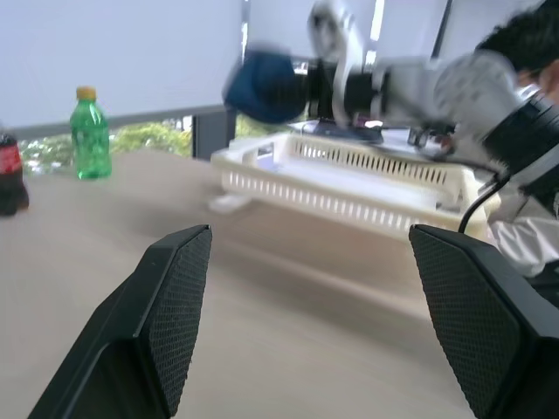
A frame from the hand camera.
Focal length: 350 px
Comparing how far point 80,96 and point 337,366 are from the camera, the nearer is point 337,366.
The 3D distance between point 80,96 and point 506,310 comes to 66.0cm.
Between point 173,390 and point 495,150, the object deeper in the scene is point 495,150.
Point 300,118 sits 37.7cm from the camera.
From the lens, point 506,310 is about 6.1cm away.
